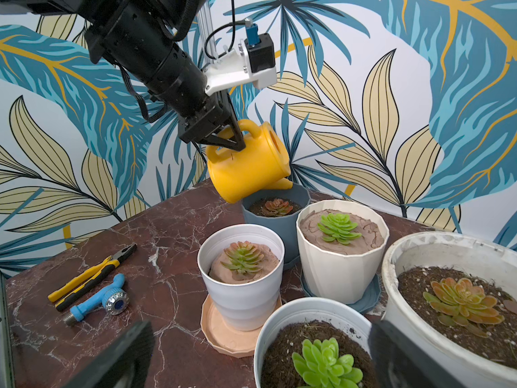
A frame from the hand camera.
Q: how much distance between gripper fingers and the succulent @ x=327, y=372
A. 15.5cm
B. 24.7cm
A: A.
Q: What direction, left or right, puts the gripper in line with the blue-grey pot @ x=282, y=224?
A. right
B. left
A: A.
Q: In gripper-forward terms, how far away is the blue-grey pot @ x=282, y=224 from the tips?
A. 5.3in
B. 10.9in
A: B.
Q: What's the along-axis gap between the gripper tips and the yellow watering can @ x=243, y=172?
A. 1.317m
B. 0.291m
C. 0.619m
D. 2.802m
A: B.
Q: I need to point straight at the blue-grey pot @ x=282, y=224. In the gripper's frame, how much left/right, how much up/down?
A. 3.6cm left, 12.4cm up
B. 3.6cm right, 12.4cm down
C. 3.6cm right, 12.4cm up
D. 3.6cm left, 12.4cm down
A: B.
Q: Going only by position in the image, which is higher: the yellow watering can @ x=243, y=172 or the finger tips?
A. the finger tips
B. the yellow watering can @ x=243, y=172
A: B.
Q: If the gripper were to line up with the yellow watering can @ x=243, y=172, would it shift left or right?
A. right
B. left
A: B.
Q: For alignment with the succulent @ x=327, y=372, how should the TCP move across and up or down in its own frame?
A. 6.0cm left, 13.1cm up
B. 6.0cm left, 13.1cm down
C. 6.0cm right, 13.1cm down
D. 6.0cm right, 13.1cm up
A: C.
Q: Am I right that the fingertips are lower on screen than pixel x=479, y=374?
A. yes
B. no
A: B.
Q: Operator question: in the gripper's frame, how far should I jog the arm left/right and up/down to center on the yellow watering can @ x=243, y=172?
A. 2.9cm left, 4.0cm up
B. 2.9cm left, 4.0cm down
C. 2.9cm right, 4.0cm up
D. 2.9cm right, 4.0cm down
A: B.
